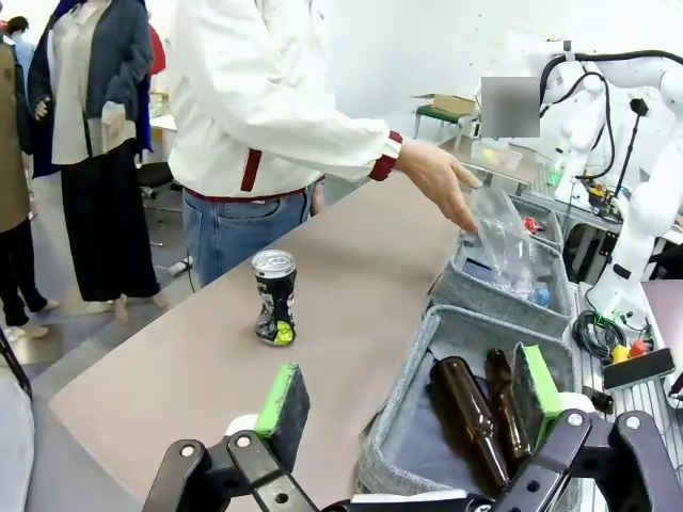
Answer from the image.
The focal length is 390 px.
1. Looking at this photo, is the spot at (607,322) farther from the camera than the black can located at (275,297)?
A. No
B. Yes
B
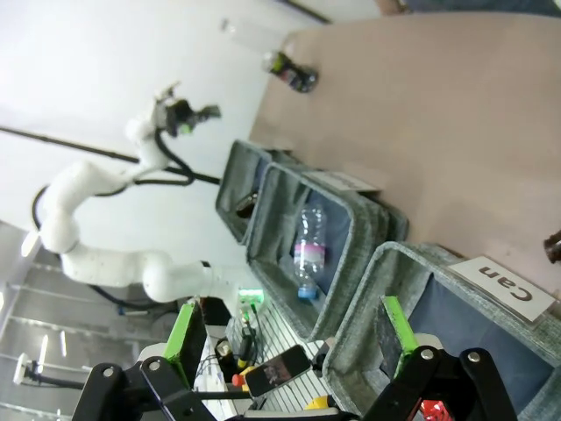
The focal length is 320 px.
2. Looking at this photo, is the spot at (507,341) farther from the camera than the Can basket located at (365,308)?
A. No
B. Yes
A
